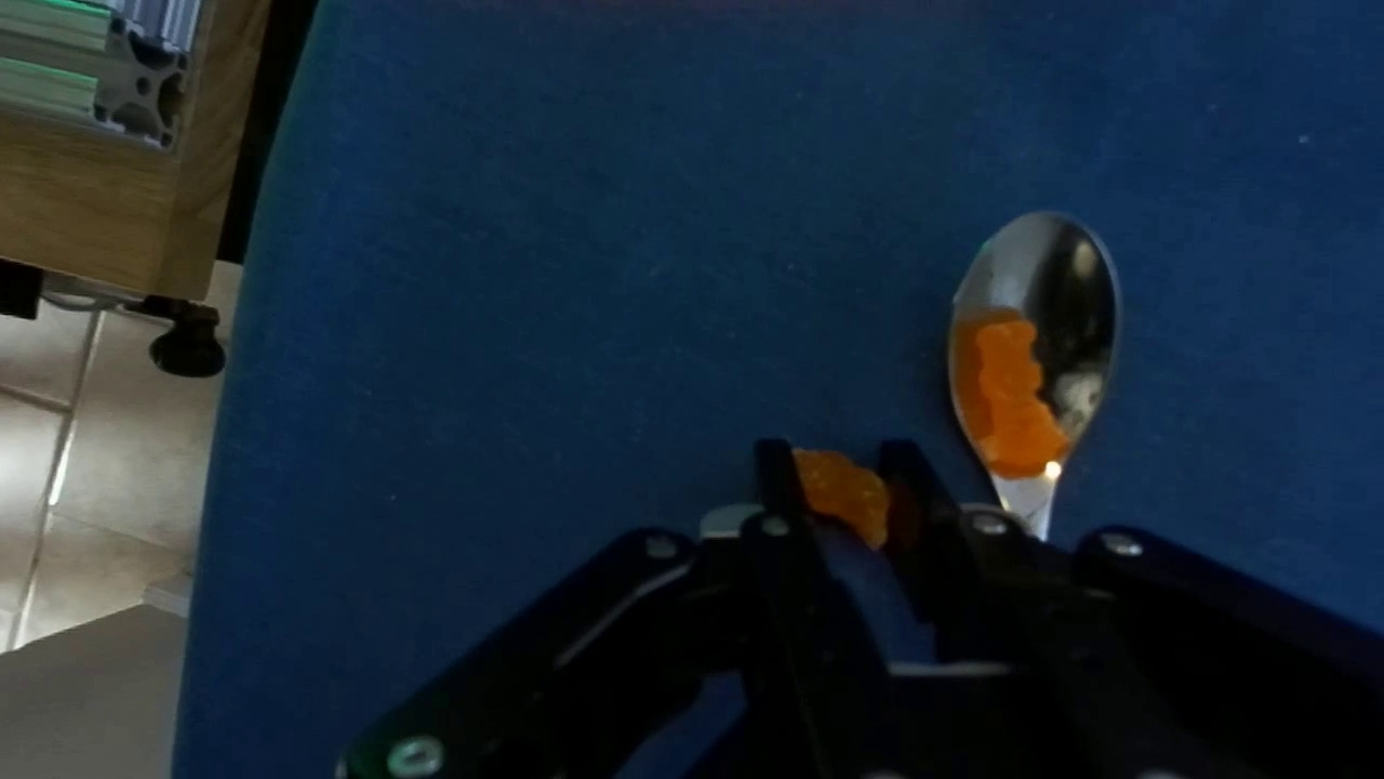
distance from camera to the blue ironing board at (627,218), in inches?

7.1in.

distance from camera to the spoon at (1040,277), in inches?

6.5in.

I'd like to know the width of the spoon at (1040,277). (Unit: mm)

33mm.

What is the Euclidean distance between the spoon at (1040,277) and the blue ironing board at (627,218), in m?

0.090m.

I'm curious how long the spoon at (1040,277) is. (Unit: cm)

5.3cm.

